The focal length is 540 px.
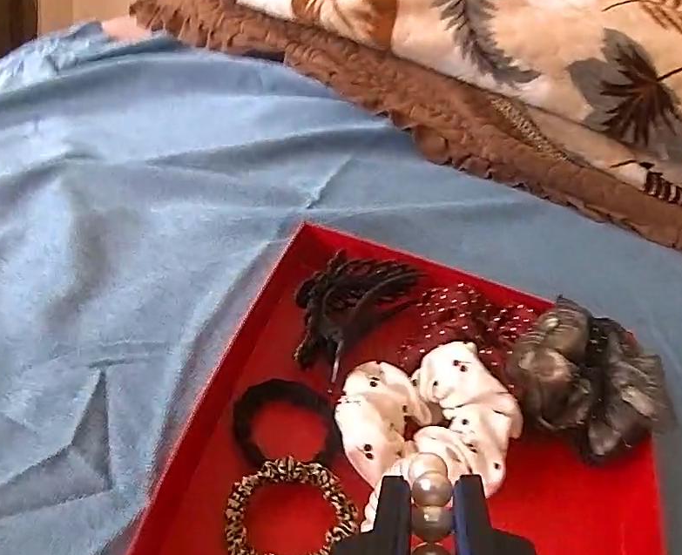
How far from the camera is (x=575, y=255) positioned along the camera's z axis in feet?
1.45

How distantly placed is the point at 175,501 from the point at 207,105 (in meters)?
0.40

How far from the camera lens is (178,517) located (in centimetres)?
21.4

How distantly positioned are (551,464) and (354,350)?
0.425 ft

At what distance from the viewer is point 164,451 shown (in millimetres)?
242

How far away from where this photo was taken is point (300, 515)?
22.4cm

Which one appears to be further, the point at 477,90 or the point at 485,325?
the point at 477,90

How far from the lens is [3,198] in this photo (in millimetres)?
348

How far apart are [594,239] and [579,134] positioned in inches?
4.12

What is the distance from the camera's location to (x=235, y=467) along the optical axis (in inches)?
9.37

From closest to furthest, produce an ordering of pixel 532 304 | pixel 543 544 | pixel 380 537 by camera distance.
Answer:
1. pixel 380 537
2. pixel 543 544
3. pixel 532 304

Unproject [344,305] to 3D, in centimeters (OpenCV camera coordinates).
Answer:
(0.2, 1.5, 28.9)

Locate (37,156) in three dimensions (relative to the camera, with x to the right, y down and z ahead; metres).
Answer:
(-0.268, -0.112, 0.406)

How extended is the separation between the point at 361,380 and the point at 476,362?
0.06 metres

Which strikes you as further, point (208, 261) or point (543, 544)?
point (208, 261)

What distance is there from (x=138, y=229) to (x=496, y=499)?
292 mm

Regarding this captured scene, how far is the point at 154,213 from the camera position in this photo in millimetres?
378

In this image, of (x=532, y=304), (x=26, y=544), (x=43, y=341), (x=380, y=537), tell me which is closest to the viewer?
(x=380, y=537)

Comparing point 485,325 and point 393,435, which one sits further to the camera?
point 485,325

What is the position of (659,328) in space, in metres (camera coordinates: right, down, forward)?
(0.261, 0.036, 0.383)

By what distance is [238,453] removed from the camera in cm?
24.4

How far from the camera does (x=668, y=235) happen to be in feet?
1.62

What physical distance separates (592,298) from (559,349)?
0.523ft
